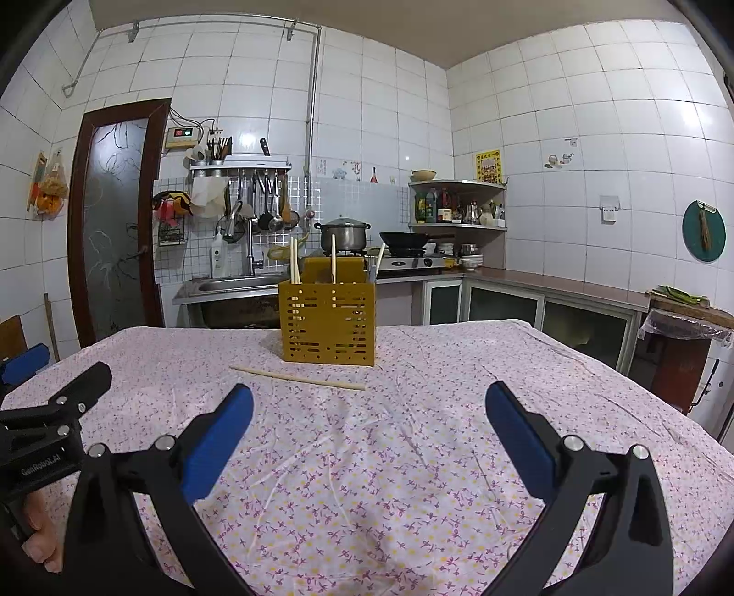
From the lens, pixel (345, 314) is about 42.6 cm away.
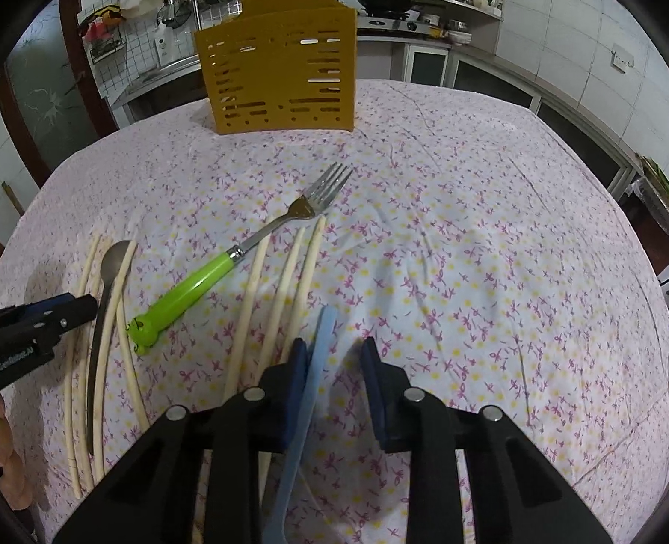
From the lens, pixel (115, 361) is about 11.4 cm away.
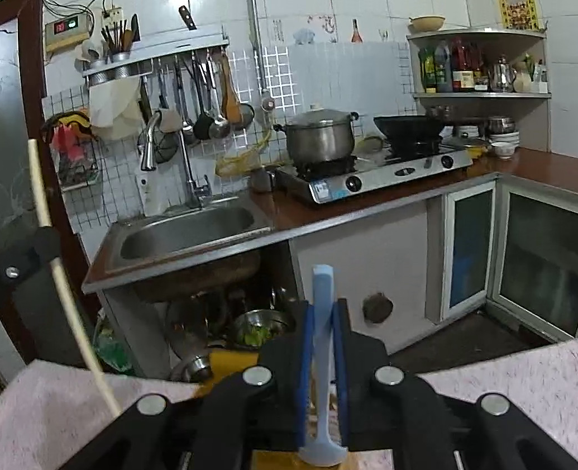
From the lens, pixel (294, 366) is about 8.2 cm away.
